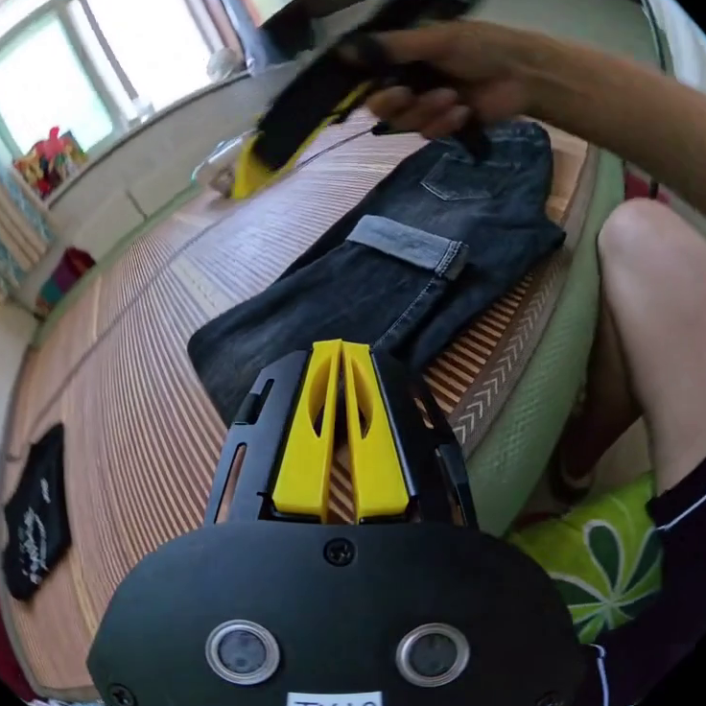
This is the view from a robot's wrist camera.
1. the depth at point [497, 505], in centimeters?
I'd say 25.2 centimeters.
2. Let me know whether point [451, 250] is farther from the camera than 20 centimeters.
yes
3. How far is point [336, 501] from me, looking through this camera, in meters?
I'd say 0.255 meters.
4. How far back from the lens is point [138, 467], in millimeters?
The camera is 324 millimeters from point [138, 467].
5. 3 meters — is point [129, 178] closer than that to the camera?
yes
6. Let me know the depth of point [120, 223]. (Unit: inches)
52.7 inches.
